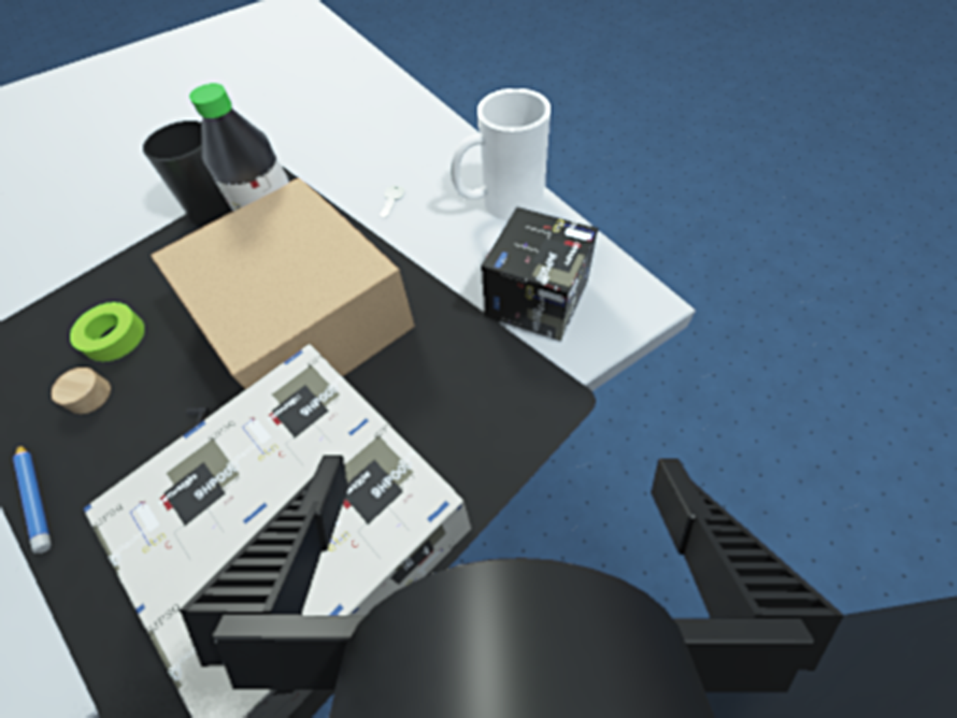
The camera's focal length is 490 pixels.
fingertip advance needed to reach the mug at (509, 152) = 37 centimeters
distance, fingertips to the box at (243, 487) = 22 centimeters
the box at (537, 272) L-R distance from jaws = 4 centimeters right
